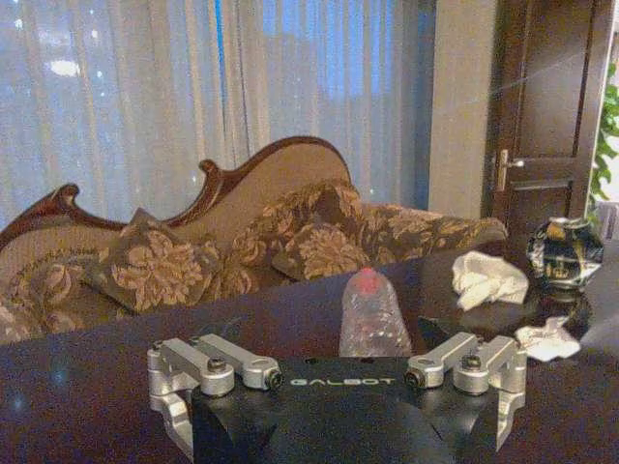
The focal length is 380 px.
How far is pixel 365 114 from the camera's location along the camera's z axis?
294.9 centimetres

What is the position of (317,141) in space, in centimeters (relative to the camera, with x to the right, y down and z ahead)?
(3.5, -50.6, 202.7)

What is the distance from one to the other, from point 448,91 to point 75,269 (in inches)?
92.64

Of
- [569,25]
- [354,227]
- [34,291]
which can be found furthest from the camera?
[569,25]

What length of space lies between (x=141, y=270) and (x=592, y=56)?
9.189 feet

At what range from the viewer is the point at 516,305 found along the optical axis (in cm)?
52.2

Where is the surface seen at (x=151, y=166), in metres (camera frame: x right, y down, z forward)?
(-0.939, -0.412, 2.234)

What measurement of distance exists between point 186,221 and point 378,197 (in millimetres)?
1762

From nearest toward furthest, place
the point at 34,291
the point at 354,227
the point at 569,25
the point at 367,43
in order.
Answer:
1. the point at 34,291
2. the point at 354,227
3. the point at 569,25
4. the point at 367,43

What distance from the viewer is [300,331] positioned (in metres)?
0.459

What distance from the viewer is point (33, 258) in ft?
4.571

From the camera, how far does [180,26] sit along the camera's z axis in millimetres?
2161

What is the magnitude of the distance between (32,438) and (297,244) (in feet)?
4.442

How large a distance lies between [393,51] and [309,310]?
300.6 cm

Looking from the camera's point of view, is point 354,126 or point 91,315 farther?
point 354,126

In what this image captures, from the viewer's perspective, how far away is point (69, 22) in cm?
190.1

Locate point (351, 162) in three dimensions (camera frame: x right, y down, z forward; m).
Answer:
(0.313, -0.571, 2.946)

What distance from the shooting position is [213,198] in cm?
181.9

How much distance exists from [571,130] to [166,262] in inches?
98.65

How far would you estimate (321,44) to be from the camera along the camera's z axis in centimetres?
267.9

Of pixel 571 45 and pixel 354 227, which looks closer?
pixel 354 227

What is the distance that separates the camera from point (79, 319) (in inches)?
50.37
